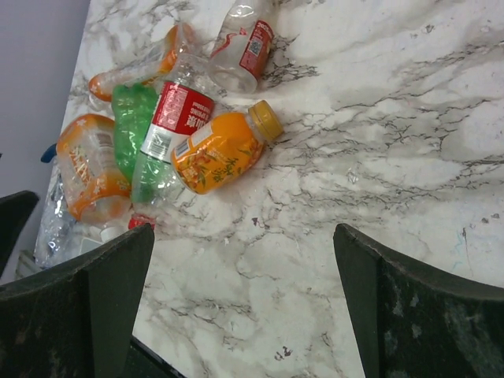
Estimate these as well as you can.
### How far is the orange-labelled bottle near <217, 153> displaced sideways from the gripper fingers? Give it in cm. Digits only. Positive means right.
-3.0

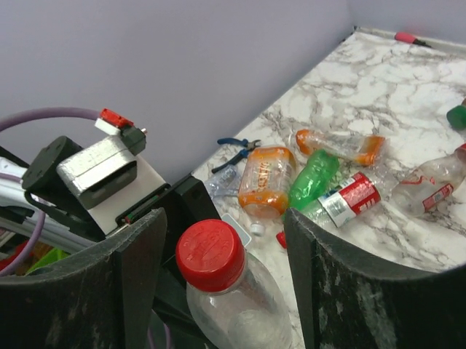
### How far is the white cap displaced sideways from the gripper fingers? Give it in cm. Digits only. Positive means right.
4.8

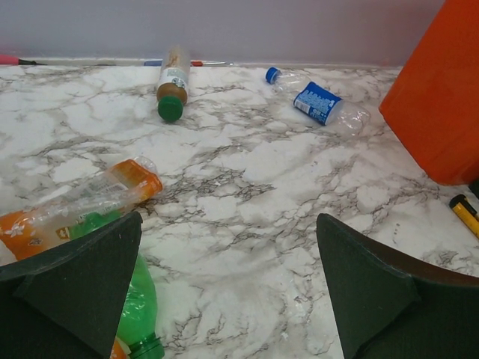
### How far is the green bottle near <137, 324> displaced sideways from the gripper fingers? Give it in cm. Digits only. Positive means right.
-9.4

